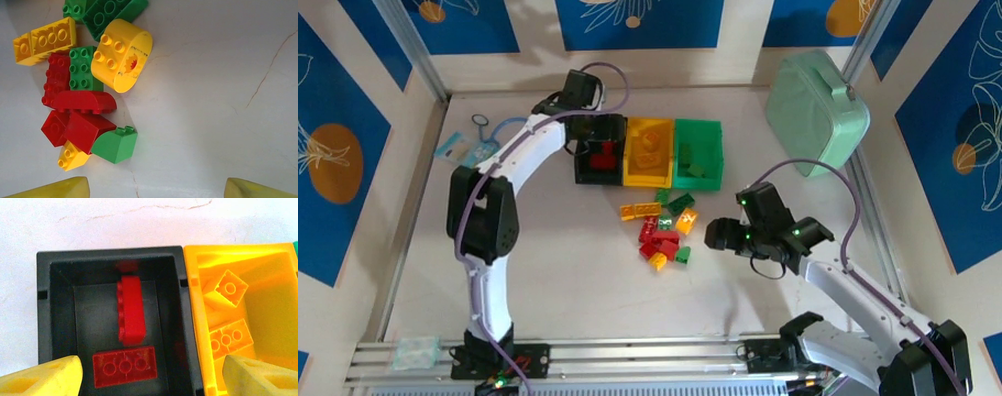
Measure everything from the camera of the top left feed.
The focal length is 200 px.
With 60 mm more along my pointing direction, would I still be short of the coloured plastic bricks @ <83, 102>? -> Yes
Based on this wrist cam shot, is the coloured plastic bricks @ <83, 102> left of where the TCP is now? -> Yes
